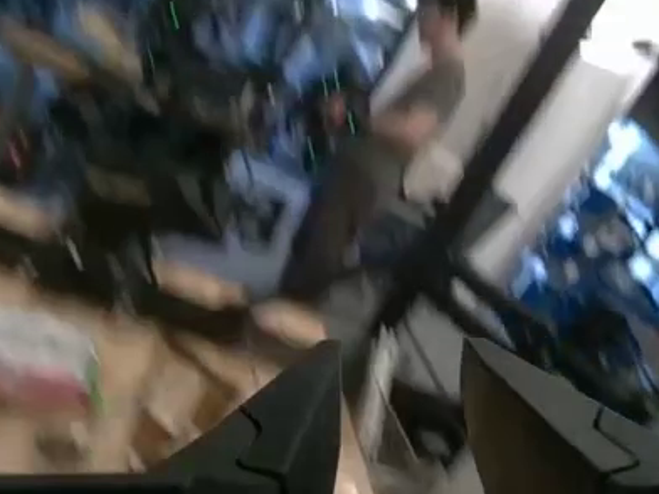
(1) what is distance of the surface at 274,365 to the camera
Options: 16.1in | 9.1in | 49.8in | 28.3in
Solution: 28.3in
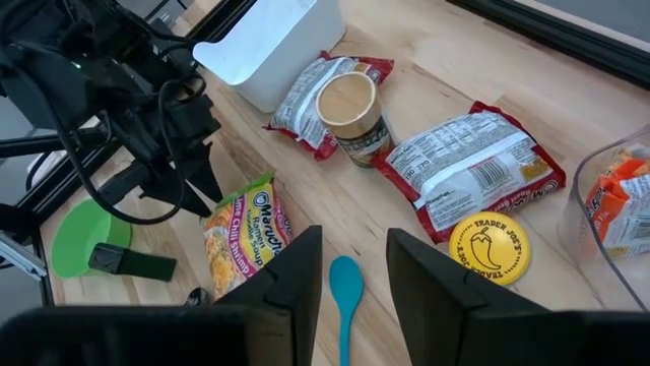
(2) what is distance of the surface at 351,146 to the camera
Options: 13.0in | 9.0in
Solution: 13.0in
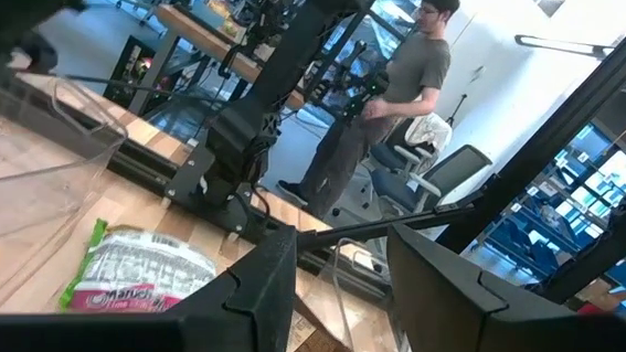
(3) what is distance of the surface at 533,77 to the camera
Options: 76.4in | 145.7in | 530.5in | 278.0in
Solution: 145.7in
